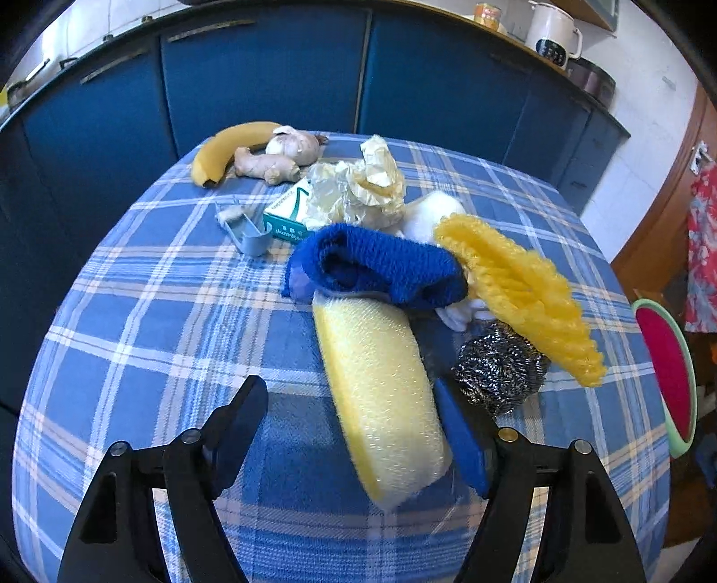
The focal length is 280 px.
- the banana z distance from camera (cm): 23.1
- true width of the long yellow sponge (cm): 3.9
- measured depth of the green-white box (cm): 17.2
